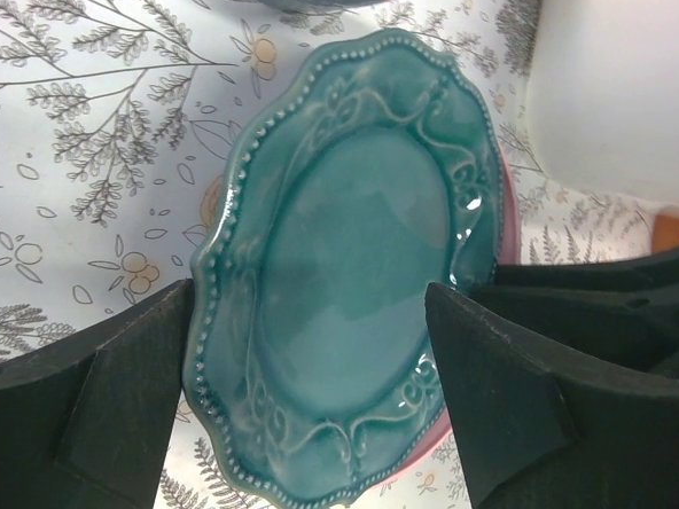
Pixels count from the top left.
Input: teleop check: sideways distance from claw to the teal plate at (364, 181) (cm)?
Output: right: 2.1
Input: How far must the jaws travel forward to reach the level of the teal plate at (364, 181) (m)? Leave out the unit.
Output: 0.056
